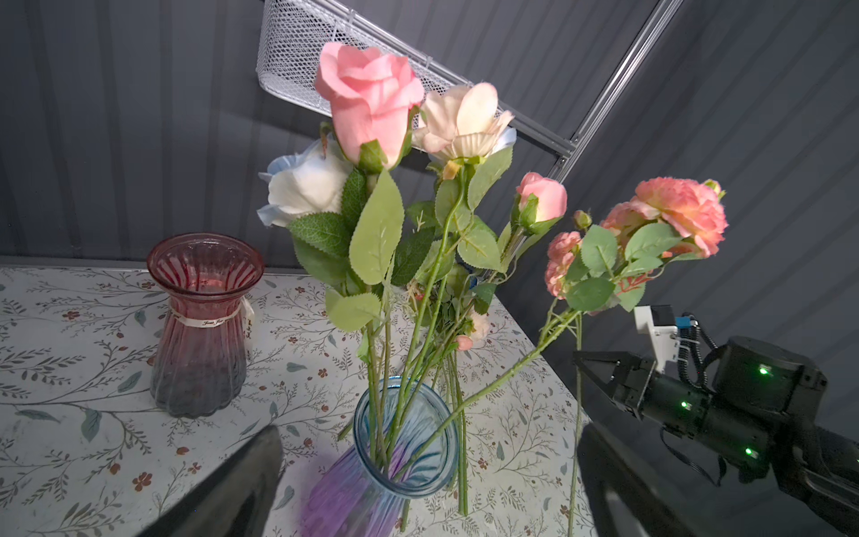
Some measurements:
What's the approach distance from the fingertips to the pink rose @ <371, 88>?
0.112 m or so.

What forward distance along the approach axis separates the fingertips from the red vase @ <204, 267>?
Around 0.253 m forward.

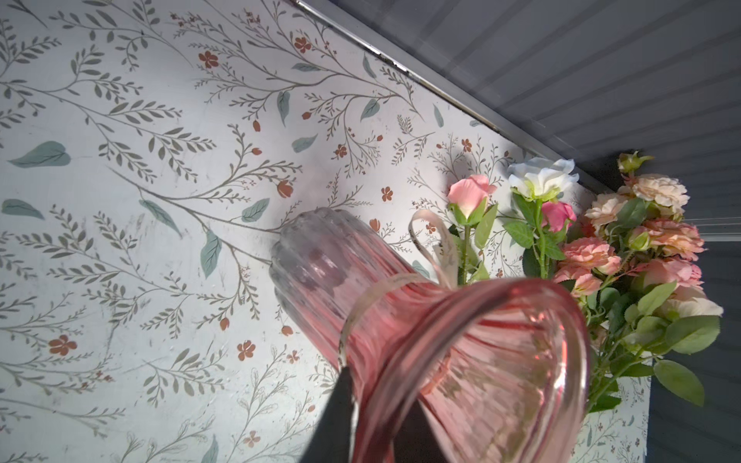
What's the approach distance from the fingertips to the pink rose @ <557, 211>?
0.298 m or so.

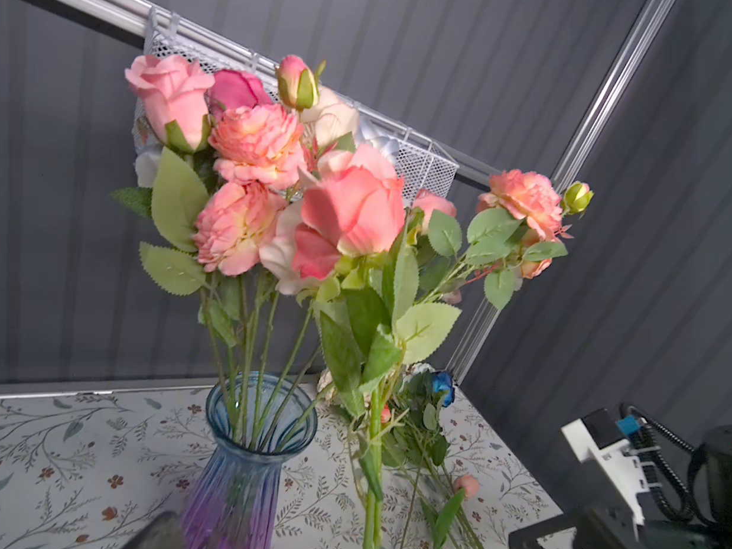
What's the approach distance from the fingertips to the purple vase @ <231, 510>?
0.187 m or so.

